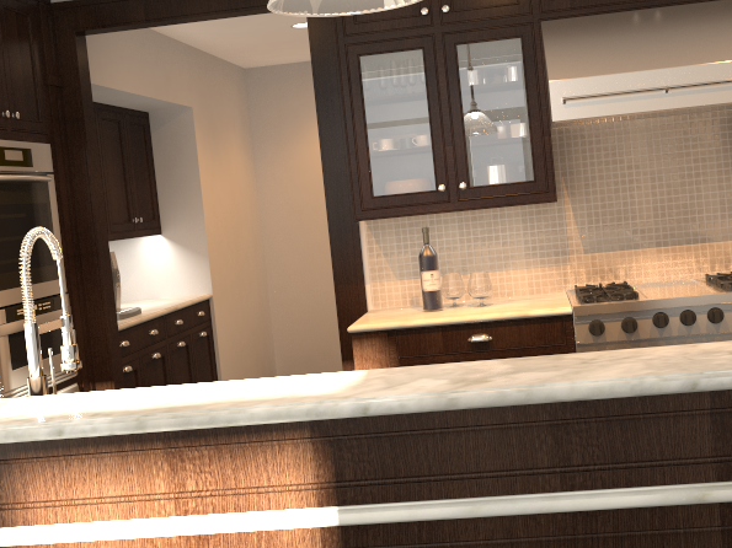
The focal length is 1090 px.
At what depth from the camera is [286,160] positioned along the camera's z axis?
8787 millimetres

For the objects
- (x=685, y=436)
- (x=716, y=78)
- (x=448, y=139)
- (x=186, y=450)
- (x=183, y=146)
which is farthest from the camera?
(x=183, y=146)

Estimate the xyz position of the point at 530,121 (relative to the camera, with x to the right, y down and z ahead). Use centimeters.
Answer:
(72, -67, 472)

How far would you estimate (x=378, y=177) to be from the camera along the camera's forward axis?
4843mm

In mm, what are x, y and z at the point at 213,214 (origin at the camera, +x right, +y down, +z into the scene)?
(-1055, -414, 7540)

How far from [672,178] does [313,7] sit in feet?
10.3

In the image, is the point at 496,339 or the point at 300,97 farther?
the point at 300,97

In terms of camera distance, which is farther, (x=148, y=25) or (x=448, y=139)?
(x=148, y=25)

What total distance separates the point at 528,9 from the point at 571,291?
1305 mm

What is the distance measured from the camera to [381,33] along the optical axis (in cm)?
478

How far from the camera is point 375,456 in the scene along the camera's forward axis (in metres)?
1.86

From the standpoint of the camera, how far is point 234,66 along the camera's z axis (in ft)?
27.7

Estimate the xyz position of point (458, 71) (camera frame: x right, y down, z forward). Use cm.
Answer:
(41, -89, 475)

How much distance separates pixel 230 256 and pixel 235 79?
1.50 m

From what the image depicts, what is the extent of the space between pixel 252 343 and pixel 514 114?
159 inches

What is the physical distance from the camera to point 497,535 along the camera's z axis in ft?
6.00

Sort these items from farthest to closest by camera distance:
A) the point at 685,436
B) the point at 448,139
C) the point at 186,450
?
the point at 448,139 > the point at 186,450 > the point at 685,436

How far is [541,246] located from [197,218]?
119 inches

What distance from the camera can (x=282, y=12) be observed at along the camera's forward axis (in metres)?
2.15

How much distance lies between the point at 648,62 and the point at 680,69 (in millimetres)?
132

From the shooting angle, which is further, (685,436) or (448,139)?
(448,139)

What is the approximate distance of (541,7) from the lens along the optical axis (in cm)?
467

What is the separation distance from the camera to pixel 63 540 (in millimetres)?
1926
